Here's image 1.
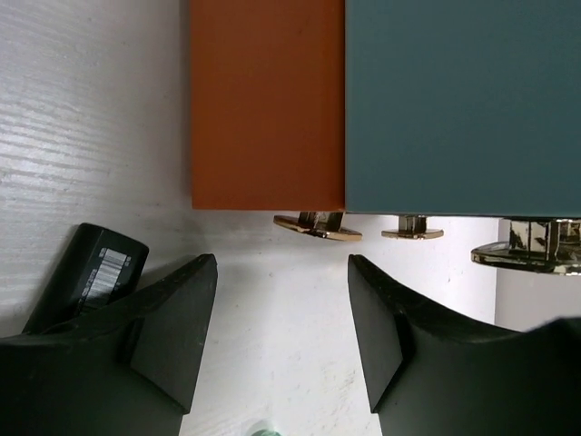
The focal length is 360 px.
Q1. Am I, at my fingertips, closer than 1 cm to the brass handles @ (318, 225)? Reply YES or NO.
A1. NO

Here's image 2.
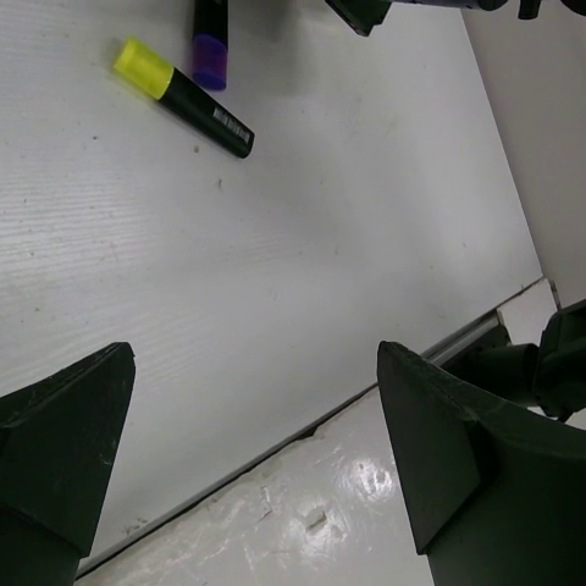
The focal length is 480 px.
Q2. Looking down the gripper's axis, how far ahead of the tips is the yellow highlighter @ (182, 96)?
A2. about 21.3 cm

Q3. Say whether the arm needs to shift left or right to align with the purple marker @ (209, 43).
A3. left

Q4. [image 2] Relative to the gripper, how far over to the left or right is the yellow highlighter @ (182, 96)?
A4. left by 5.0 cm

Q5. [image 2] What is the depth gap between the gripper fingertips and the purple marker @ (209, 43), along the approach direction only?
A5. about 26.4 cm

